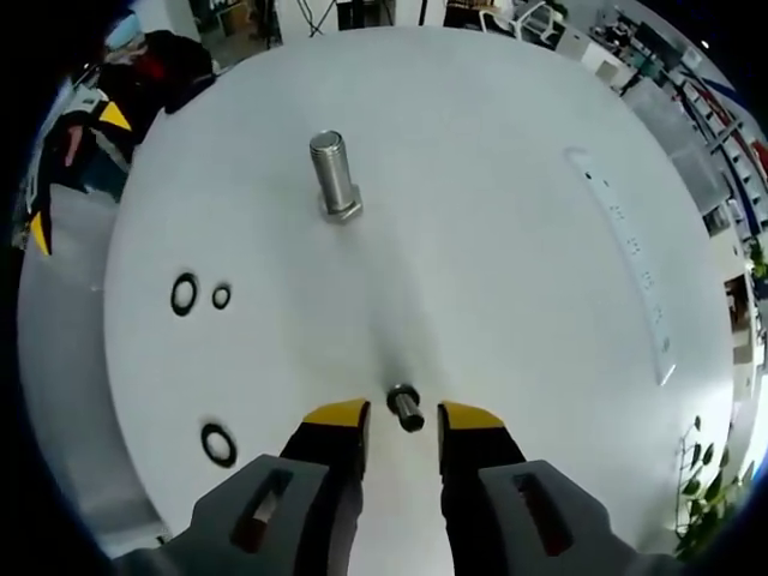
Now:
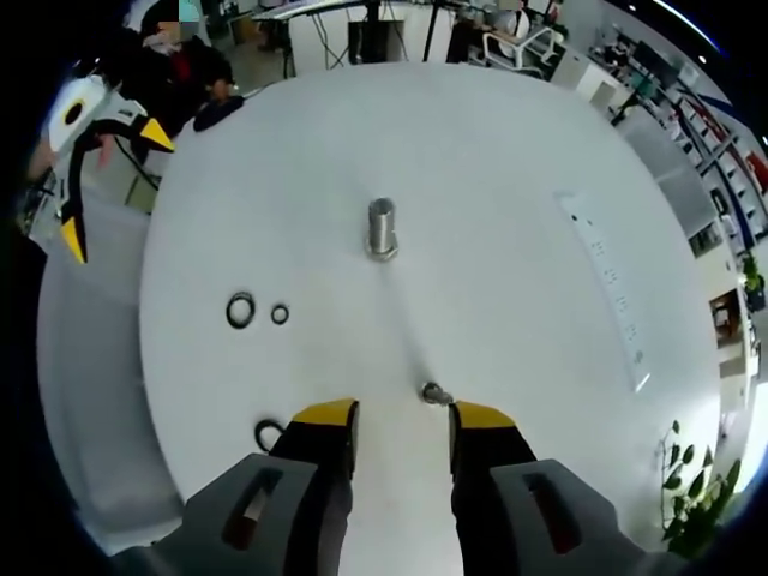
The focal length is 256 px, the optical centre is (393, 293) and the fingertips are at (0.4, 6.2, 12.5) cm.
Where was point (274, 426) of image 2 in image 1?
[218, 431]
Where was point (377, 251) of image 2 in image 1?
[334, 209]
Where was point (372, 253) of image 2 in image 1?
[329, 212]
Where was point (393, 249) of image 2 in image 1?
[354, 204]
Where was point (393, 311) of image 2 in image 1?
[355, 284]
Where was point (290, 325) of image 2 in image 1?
[233, 307]
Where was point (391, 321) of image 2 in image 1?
[353, 297]
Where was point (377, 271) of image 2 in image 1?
[336, 235]
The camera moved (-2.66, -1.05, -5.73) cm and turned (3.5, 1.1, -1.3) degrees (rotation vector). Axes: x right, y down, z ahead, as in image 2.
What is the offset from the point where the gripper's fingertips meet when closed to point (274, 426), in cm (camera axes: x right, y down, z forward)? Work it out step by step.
Same point in image 1: (218, 431)
Lens distortion: too large to triangulate
Depth ≈ 17.8 cm
Right of the camera ≈ -10.1 cm
Down from the camera ≈ 11.3 cm
Offset = (right, down, depth) - fingertips = (-10.1, 11.3, 17.8) - (0.4, 6.2, 12.5) = (-10.5, 5.1, 5.3) cm
If I closed now, would that point be between the fingertips? no
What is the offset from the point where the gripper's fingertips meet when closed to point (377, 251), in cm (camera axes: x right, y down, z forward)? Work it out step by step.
Same point in image 1: (334, 209)
Lens distortion: small
With the camera's turn undone = (334, 209) rotated by (-3.5, -1.1, 1.3) degrees = (332, 224)
Disparity in x = 332 - 377 = -45 px
Pixels from centre = 332 - 393 = -61 px
Depth = (focal length · move right - pixels from centre · move ahead) / disparity = (256 · (-2.66) - (-61) · (-5.73)) / (-45) = (-680.96 - 349.53) / (-45) = -1030.49 / (-45) = 22.9 cm
Right of the camera = (x - centre x) · depth / focal length = (377 - 393) · 22.9 / 256 = -1.4 cm
Down from the camera = (y - centre y) · depth / focal length = (251 - 293) · 22.9 / 256 = -3.8 cm
Offset = (right, down, depth) - fingertips = (-1.4, -3.8, 22.9) - (0.4, 6.2, 12.5) = (-1.8, -10.0, 10.4) cm
If I closed now, would that point be between the fingertips? no
